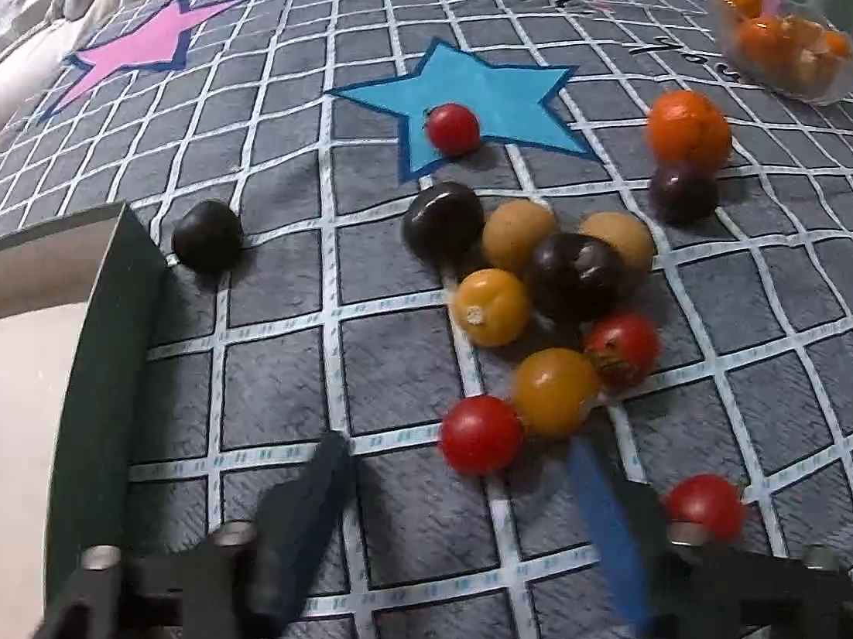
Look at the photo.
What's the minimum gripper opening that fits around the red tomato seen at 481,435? About 21 mm, judging by the image.
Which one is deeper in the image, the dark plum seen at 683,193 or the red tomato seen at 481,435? The dark plum, by depth.
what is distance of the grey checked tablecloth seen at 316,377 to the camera It's roughly 136 mm from the lens.
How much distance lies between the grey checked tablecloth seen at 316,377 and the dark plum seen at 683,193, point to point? Best guess: 140 mm.
